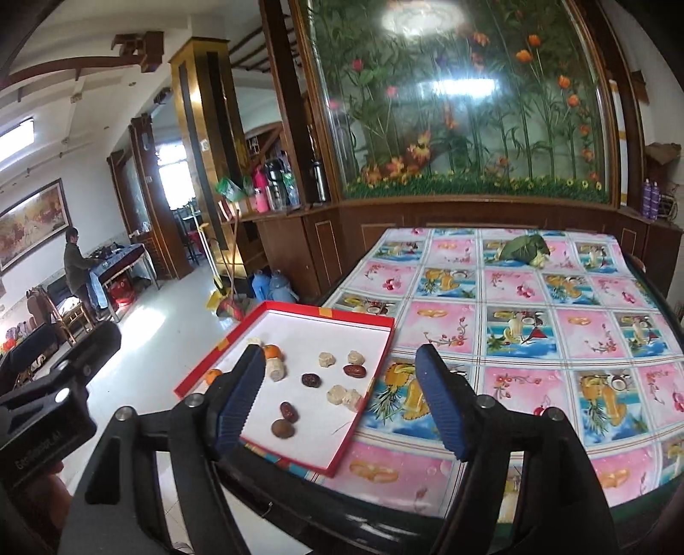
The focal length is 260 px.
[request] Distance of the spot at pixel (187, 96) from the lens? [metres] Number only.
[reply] 1.61
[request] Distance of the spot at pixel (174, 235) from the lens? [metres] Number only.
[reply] 3.20
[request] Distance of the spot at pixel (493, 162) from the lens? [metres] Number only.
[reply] 1.16
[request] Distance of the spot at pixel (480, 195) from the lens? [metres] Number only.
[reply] 1.23
